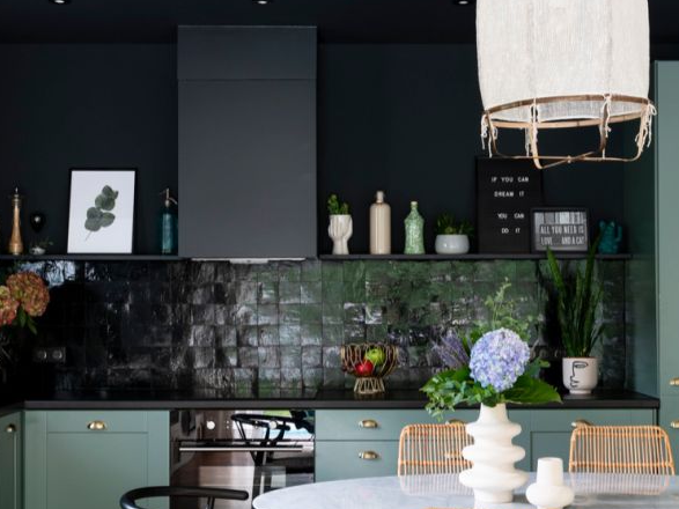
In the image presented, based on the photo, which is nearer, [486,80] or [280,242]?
[486,80]

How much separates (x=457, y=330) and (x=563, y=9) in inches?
120

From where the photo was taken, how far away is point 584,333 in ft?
17.6

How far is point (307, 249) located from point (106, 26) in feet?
4.48

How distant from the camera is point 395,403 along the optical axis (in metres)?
4.99

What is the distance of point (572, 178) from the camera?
5731 mm

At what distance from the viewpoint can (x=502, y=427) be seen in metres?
3.25

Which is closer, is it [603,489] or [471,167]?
[603,489]

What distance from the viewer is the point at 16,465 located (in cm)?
492

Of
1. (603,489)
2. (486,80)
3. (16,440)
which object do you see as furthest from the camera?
(16,440)

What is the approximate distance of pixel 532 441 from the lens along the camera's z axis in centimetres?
502

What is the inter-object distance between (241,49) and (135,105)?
75 centimetres

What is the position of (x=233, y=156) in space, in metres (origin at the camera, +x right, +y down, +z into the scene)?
(-0.48, -0.44, 5.32)

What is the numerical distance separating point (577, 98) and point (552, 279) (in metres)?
2.95

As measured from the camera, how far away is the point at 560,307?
5424mm

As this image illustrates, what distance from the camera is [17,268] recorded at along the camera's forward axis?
5744 millimetres

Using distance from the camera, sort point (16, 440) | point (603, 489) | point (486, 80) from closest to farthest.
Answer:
point (486, 80)
point (603, 489)
point (16, 440)

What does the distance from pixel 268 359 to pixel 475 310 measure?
1.03 meters

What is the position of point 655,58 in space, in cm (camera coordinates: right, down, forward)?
(154, -95, 574)

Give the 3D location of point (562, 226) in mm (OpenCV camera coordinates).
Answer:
(1070, -135, 5609)

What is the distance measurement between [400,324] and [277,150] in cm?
104

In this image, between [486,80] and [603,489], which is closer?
[486,80]

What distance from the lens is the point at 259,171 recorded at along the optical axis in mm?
5323
